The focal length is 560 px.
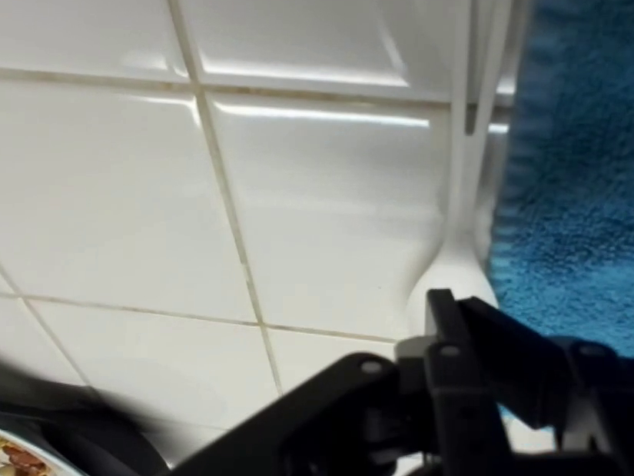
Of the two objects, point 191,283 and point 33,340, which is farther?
point 33,340

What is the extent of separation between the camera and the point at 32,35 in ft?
0.513

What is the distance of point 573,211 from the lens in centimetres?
15.2

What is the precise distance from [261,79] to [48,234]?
0.393 ft

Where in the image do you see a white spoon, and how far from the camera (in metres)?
[461,215], 0.168 metres

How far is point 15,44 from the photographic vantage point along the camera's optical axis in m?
0.160

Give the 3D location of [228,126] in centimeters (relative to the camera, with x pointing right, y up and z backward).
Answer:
(-2.5, 3.2, -16.3)

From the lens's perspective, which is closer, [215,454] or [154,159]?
[215,454]

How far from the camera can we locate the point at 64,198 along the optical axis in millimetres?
204

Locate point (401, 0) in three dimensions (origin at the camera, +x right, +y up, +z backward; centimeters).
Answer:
(1.9, 5.3, -12.6)

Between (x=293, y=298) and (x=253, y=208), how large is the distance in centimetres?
4.8

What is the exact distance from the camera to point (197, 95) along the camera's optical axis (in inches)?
6.23

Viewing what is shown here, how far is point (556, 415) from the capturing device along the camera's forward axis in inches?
3.85

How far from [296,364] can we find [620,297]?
0.141 meters

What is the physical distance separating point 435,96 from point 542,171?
35 millimetres

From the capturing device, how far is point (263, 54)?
0.144 meters

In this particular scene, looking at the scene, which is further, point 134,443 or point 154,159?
point 134,443

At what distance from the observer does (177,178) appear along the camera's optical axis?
18.4cm
